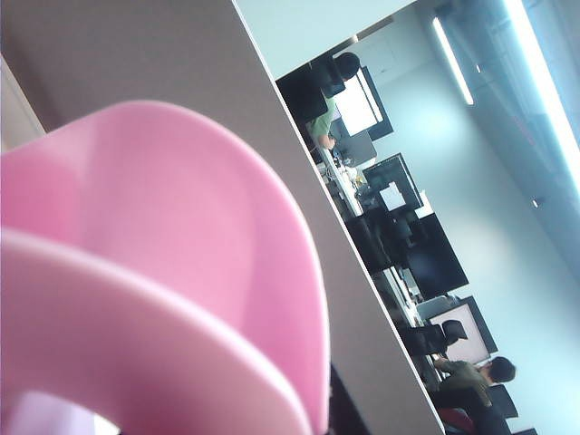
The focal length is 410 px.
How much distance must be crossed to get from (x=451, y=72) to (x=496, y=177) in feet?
4.308

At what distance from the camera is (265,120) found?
51.6 cm

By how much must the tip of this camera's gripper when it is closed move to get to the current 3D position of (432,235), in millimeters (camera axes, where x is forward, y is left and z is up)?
(3212, -1111, -115)

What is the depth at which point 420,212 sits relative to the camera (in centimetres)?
339.7

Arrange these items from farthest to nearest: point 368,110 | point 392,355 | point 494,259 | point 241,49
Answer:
1. point 494,259
2. point 368,110
3. point 392,355
4. point 241,49

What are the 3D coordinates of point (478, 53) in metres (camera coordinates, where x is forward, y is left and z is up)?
(4.697, -2.072, 1.840)

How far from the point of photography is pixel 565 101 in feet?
12.371

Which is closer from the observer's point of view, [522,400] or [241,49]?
[241,49]

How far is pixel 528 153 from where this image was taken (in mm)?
4625

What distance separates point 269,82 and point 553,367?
5.023 m

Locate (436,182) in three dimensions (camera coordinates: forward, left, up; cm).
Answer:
(484.4, -165.6, 39.4)

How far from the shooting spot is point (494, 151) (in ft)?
15.558

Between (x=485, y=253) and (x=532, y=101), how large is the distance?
1666 millimetres

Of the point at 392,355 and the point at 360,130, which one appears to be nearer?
the point at 392,355

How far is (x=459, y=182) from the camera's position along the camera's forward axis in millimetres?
4803

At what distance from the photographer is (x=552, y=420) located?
426.9 centimetres

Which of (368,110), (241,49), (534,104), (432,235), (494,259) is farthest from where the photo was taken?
(494,259)

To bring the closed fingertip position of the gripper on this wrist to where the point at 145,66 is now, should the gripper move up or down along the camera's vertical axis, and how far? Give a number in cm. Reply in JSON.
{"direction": "up", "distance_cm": 22.8}

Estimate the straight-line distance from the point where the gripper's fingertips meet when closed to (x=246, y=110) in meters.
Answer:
0.457

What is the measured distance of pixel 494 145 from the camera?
4.741m

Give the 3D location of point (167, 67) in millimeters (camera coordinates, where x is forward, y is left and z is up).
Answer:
(522, 161, 188)

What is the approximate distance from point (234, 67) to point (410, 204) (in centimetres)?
301.4

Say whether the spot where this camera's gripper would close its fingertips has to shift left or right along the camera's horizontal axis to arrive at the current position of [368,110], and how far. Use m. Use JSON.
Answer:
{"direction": "right", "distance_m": 0.672}

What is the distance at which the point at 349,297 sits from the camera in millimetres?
560

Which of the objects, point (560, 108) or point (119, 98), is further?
point (560, 108)

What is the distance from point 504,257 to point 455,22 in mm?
2720

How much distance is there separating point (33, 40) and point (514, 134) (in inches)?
198.25
